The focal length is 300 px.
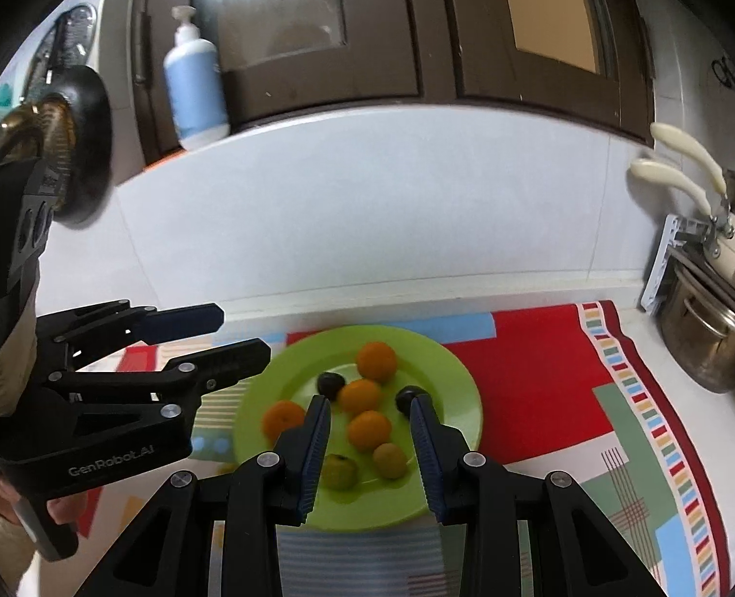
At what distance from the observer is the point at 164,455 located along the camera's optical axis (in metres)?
0.068

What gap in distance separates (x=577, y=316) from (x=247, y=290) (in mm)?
413

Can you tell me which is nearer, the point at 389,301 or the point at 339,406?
the point at 339,406

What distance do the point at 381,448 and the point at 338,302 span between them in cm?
17.7

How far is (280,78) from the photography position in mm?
261

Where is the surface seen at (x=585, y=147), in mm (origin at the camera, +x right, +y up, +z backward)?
(240, 175, -235)

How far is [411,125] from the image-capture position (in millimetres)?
240

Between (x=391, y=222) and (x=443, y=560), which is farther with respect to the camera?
(x=391, y=222)

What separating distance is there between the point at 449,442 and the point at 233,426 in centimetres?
24.7

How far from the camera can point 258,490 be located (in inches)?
2.34

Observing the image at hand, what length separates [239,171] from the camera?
0.258 meters

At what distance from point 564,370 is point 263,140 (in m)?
0.383

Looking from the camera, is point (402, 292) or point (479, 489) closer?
point (479, 489)

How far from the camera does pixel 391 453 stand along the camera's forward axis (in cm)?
19.4

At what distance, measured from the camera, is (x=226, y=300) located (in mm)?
341

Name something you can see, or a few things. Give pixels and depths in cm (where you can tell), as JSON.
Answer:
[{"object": "brownish fruit", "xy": [390, 461], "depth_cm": 19.1}, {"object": "lime-green plate", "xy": [366, 499], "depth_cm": 17.8}, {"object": "blue bottle", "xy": [194, 87]}, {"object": "green fruit", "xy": [339, 472], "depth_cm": 18.5}]

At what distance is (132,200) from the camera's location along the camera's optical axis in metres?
0.259

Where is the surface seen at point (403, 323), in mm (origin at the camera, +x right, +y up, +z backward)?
(41, -29, -337)
